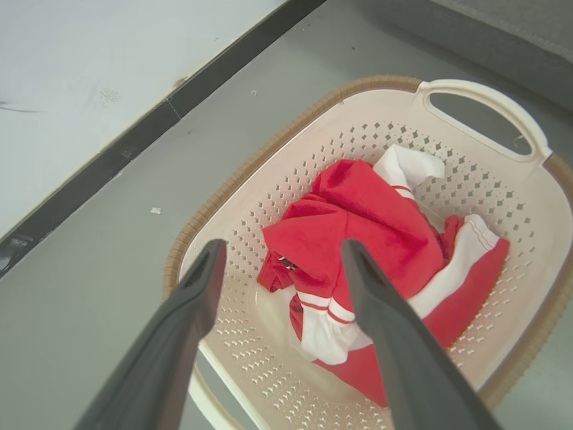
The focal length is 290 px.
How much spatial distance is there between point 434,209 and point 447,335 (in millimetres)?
140

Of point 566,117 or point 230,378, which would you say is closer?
point 230,378

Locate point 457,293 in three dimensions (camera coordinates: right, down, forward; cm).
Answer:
(14.9, 6.8, 25.1)

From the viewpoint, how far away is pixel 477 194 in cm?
27.3

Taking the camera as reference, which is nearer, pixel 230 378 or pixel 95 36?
pixel 230 378

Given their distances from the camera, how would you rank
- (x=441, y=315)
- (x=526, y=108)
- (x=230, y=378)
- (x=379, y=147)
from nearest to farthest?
(x=230, y=378)
(x=441, y=315)
(x=379, y=147)
(x=526, y=108)

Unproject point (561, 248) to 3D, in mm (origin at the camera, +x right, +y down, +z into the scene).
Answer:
(193, 24, 197)

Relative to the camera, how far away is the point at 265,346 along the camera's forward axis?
0.965 ft

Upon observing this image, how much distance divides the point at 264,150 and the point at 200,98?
1.030ft

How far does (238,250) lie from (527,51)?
0.385 meters

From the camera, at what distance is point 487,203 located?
0.269 metres

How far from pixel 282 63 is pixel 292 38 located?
6.4cm

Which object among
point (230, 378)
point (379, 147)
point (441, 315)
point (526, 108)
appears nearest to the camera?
point (230, 378)

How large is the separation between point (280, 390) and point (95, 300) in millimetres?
303

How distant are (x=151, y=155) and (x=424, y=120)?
413mm

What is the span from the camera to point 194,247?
24.2cm

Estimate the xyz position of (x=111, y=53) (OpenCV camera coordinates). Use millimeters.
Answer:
(-223, -207, 363)

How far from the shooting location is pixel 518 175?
229 millimetres

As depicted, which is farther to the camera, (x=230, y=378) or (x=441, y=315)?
(x=441, y=315)

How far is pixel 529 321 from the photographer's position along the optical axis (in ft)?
0.606

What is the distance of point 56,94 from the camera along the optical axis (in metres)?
0.350

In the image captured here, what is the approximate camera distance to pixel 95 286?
409mm

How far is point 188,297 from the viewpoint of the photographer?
7.7 centimetres
